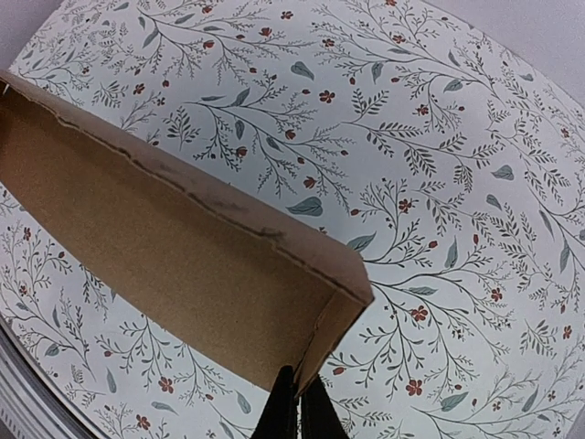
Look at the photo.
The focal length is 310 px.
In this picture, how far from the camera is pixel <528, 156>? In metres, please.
Around 0.294 metres.

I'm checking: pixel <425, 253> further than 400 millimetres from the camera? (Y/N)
N.

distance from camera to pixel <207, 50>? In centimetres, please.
Around 34.4 centimetres.

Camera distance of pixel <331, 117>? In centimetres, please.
Around 31.5 centimetres.

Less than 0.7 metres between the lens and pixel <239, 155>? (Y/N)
Y.

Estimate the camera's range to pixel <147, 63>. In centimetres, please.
Around 34.8 centimetres.

